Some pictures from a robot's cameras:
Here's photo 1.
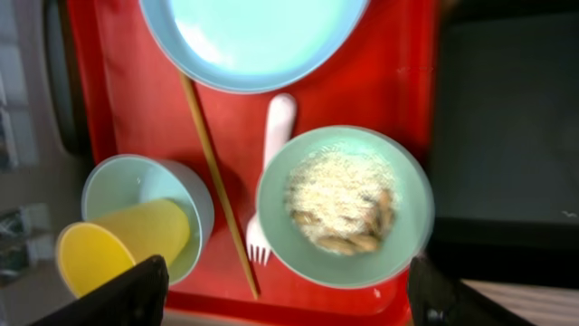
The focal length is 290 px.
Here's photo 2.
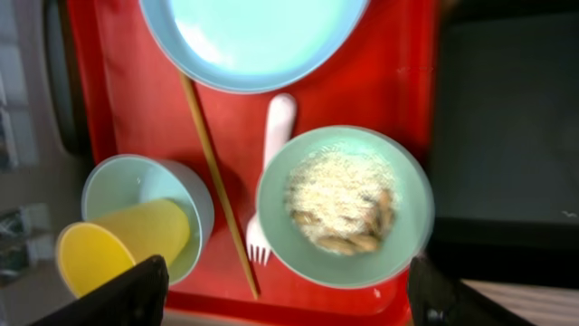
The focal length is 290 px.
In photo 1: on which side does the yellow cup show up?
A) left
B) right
A
